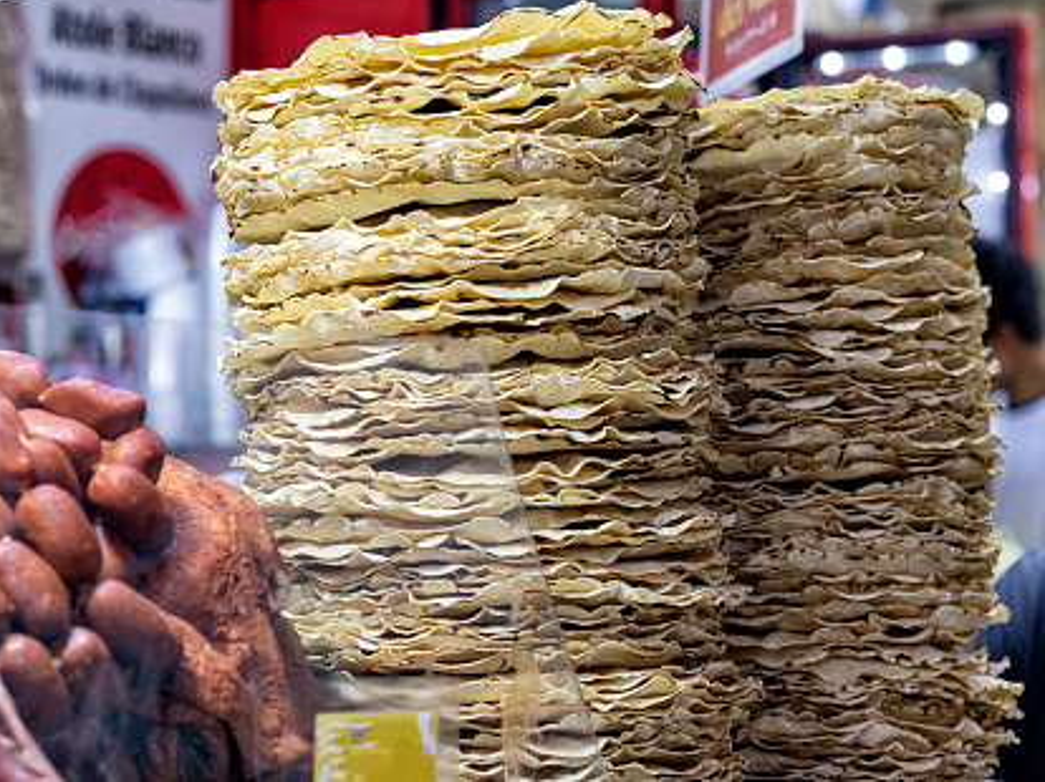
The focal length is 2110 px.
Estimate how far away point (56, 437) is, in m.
1.317
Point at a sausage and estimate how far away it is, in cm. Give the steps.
Location: (34, 684)
Endpoints: (11, 636), (56, 730)
Span in the image = √((56 − 11)² + (730 − 636)²) = 104 px
Real span ≈ 6.0 cm
Depth = focal length × real span ÷ span in the image = 2110 × 6.0 ÷ 104 = 121.7 cm
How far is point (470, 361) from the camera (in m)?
1.536
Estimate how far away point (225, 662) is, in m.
1.339
